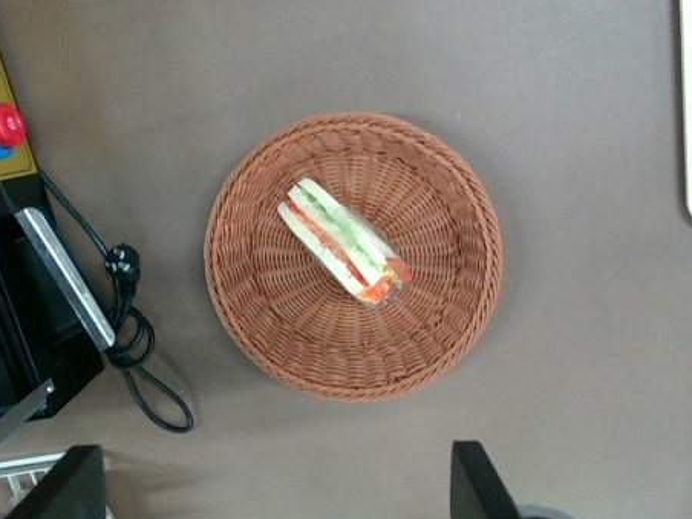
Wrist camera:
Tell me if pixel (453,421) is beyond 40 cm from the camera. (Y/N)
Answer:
Y
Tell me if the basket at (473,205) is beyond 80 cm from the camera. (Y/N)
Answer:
N
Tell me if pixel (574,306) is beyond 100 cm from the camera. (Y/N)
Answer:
N
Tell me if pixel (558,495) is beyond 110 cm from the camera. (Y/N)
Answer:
N
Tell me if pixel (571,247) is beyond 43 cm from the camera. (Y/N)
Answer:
Y
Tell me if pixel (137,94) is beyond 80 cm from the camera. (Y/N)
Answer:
N
